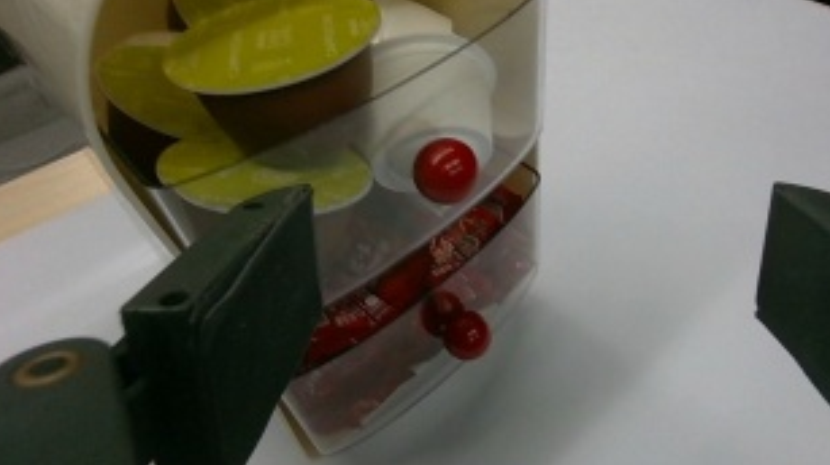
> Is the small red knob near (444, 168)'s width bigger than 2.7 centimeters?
no
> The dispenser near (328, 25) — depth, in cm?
16 centimeters
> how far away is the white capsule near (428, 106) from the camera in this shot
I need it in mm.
147 millimeters
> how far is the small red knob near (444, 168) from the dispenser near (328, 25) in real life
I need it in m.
0.05 meters
